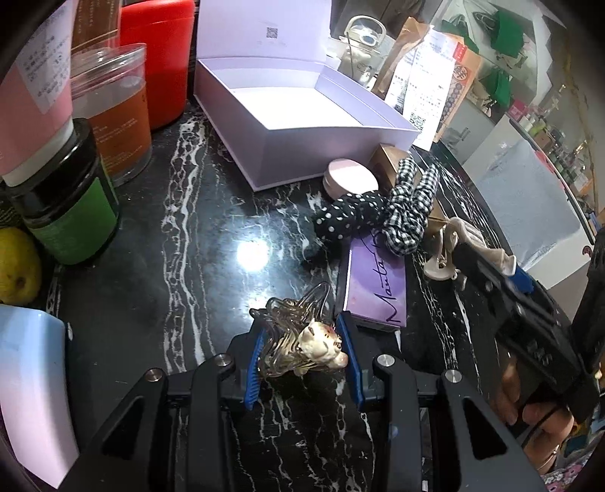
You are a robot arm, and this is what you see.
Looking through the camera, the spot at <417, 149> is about 34.6 centimetres away.
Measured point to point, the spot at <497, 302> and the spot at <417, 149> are 34.4 centimetres apart.
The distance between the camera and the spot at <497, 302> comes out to 9.6 centimetres.
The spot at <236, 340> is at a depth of 9.2 centimetres.
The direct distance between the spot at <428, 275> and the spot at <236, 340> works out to 17.6 centimetres.
